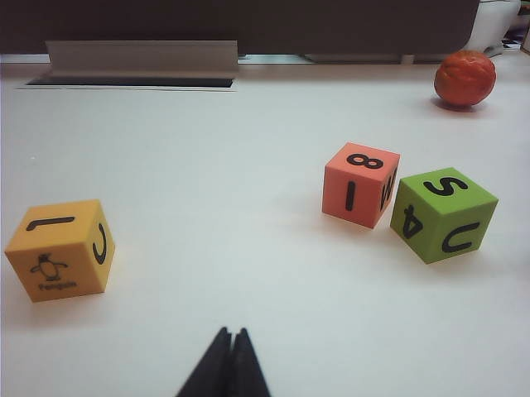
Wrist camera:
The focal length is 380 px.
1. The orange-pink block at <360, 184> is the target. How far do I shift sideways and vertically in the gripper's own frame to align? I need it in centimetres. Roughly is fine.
right by 8 cm, down by 7 cm
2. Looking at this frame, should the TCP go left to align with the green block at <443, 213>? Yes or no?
no
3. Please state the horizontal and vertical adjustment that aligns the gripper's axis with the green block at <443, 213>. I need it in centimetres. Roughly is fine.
right by 13 cm, down by 7 cm
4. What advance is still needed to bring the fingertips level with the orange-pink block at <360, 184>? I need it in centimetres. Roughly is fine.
~21 cm
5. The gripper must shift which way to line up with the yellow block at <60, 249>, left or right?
left
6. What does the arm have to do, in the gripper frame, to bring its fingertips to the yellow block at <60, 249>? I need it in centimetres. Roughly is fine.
left by 13 cm, down by 8 cm, forward by 13 cm
